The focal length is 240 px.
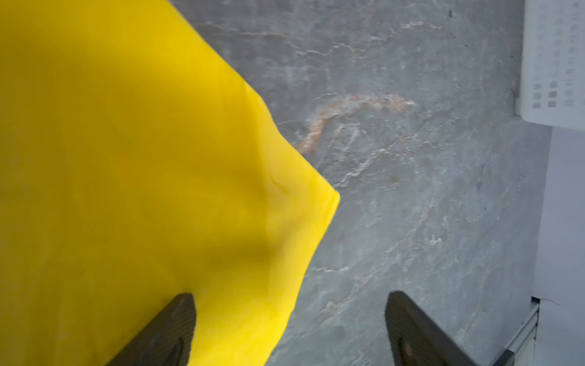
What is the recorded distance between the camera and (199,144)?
91mm

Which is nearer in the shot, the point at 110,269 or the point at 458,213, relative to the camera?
the point at 110,269

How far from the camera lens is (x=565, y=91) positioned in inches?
10.94

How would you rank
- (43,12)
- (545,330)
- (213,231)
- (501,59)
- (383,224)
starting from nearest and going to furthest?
(43,12), (213,231), (383,224), (501,59), (545,330)

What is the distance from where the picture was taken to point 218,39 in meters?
0.093

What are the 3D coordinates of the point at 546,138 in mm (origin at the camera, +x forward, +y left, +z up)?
(454, -457, 76)

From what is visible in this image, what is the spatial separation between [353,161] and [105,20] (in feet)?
0.415

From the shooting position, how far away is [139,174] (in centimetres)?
8.1

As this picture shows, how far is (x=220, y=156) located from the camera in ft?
0.316

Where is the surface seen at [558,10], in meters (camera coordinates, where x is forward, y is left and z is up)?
(0.271, -0.294, 0.179)

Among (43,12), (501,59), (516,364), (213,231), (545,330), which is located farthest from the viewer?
(545,330)

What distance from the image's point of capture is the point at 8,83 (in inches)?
2.40

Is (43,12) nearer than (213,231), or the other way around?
(43,12)

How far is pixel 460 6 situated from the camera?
0.684 feet

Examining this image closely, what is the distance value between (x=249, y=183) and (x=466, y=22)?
0.810 ft

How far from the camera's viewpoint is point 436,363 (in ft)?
0.226

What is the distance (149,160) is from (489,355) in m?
0.490

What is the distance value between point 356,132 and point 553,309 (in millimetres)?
697

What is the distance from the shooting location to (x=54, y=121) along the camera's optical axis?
0.221 feet

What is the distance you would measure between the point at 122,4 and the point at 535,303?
31.76 inches

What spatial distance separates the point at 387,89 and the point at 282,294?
0.133m

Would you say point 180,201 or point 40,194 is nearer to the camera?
point 40,194

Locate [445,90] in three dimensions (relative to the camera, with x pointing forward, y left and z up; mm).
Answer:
(207, -128, 73)
